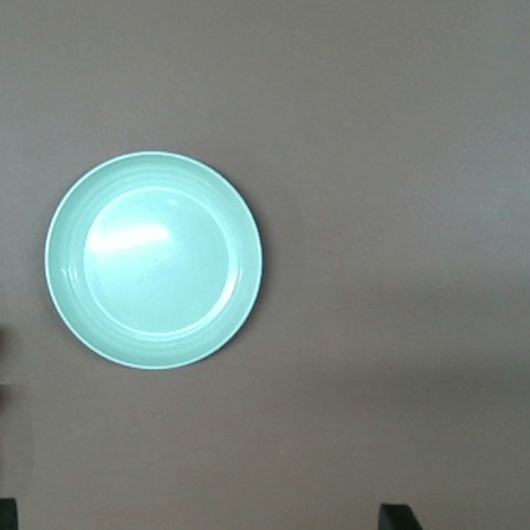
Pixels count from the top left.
Set the gripper width for the mint-green plate: how wide is it? [millimetres] Number only.
197
How far off is the mint-green plate from whoever took this picture? [millimetres] Number only.
575
